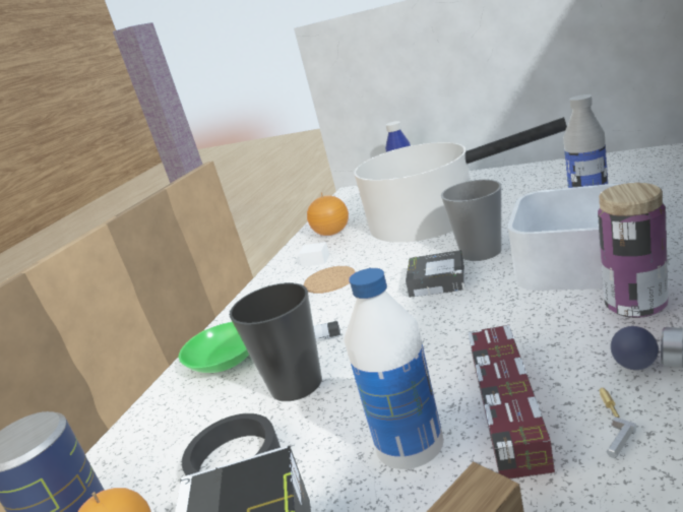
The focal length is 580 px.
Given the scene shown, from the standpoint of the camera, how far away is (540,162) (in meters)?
1.202

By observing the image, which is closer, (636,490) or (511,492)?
(511,492)

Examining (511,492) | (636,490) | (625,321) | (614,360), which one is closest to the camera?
(511,492)

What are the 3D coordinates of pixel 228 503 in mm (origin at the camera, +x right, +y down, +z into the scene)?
(-86, 189, 448)

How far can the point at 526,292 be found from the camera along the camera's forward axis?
74.4 cm

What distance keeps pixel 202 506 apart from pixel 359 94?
0.994 metres

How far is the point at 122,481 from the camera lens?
1.990 ft

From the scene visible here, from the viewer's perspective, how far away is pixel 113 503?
492mm

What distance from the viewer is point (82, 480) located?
535mm

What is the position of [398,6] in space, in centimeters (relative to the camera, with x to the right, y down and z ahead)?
(11.5, -50.0, 116.1)

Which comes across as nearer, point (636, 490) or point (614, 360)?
point (636, 490)

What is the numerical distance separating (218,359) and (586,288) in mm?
483

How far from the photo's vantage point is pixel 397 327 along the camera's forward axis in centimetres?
47.6

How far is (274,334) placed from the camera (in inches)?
24.03

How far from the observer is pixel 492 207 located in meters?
0.818

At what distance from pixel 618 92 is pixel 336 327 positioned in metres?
0.758

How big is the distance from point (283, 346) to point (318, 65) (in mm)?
829
